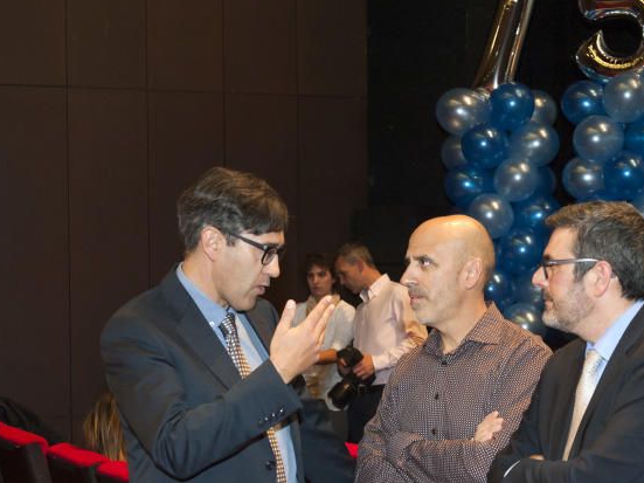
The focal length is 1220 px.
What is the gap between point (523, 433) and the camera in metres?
2.26

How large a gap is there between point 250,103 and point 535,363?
524 cm

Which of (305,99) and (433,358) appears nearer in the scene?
(433,358)

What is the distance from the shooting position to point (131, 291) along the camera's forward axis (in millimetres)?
7175

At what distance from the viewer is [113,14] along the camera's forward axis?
720 centimetres

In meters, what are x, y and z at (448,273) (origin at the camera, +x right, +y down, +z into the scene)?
(0.26, 0.07, 2.55)

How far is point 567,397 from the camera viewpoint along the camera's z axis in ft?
7.16

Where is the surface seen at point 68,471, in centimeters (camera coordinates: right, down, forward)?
(-76, 69, 370)

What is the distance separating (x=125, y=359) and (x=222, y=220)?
308 mm

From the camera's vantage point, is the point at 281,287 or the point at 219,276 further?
the point at 281,287

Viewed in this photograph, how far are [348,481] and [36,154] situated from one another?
4.83 m

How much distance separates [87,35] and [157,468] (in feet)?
17.3

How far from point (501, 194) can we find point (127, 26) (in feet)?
7.85

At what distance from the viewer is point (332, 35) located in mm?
7799

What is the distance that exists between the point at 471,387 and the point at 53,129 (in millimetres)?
4990

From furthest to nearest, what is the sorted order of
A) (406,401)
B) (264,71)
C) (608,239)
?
(264,71)
(406,401)
(608,239)

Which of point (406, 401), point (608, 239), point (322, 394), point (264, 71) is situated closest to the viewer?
point (608, 239)

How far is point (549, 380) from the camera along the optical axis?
2.24 meters

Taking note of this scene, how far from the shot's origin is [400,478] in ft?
8.07

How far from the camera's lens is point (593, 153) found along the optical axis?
21.5 feet

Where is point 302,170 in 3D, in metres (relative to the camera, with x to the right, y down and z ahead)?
(-0.12, -0.45, 7.69)

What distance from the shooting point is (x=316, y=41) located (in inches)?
305
